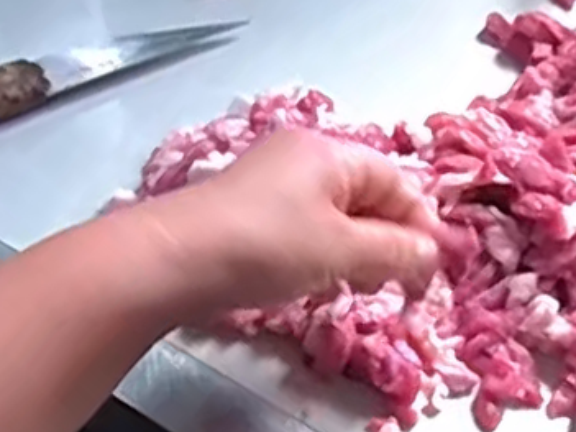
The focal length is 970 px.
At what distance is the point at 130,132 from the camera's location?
1.907 ft

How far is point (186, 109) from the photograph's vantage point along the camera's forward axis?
1.920ft

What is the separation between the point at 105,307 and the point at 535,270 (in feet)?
0.742

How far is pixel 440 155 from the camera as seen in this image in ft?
1.682

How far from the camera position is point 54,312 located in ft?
1.068

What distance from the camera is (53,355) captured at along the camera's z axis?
0.327 meters

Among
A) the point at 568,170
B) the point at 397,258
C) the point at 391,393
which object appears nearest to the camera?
the point at 397,258

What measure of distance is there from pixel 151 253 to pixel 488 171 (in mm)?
210

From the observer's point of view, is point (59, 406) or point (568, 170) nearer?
point (59, 406)

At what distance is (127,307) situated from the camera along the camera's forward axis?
0.337m

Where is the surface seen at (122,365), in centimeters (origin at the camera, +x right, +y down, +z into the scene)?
(-6.1, 5.5, 35.7)

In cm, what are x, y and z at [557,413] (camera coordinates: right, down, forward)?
(12.4, 9.1, 45.0)

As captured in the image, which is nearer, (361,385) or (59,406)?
(59,406)

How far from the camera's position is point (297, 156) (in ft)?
1.225

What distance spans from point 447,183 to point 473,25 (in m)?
0.168

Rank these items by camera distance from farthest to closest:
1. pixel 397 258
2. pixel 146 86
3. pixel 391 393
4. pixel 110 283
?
pixel 146 86, pixel 391 393, pixel 397 258, pixel 110 283

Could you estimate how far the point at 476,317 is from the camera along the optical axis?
463 mm

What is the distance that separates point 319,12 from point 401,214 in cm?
24.9

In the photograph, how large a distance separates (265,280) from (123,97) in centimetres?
25.6

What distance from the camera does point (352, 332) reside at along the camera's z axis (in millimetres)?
450

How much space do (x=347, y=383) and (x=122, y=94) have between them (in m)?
0.232

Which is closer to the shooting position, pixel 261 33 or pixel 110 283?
pixel 110 283

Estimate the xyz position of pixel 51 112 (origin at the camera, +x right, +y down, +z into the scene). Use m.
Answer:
(-0.136, -0.060, 0.561)
